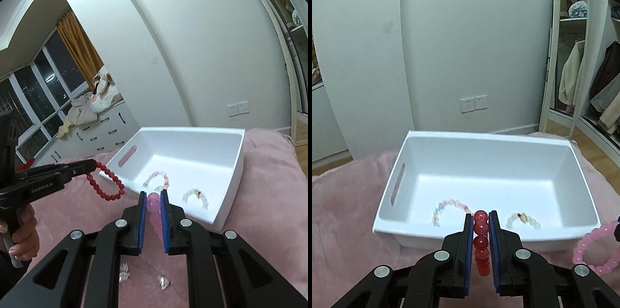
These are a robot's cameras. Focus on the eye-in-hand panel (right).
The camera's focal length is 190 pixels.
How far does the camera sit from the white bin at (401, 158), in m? 0.291m.
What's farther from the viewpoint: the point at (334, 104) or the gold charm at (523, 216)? The point at (334, 104).
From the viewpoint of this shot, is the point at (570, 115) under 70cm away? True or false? False.
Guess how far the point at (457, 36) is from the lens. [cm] 84.8cm.
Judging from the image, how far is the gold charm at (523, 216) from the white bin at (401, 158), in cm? 22.9cm.
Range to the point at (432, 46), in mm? 842mm.
